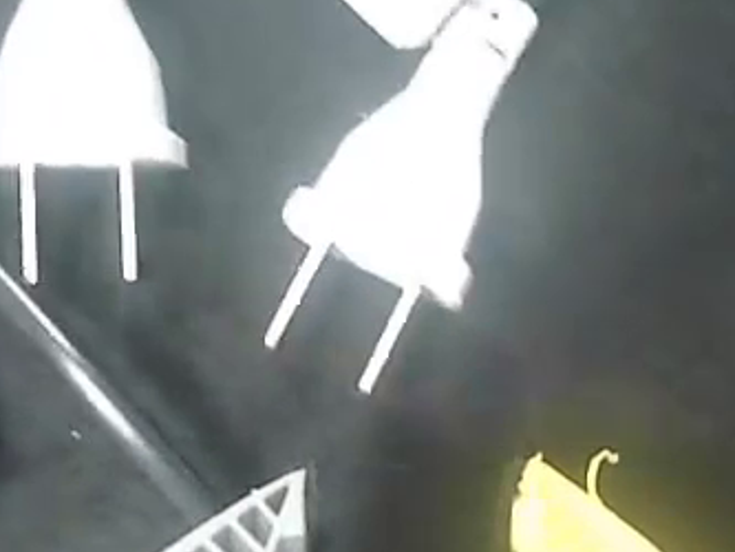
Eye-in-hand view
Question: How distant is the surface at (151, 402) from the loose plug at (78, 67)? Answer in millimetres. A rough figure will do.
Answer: 44 millimetres.

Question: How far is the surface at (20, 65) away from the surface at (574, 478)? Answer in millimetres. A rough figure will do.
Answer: 87 millimetres.

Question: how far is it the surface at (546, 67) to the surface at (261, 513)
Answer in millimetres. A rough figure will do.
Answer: 67 millimetres.

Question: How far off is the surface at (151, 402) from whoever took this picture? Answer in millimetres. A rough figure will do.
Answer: 138 millimetres.

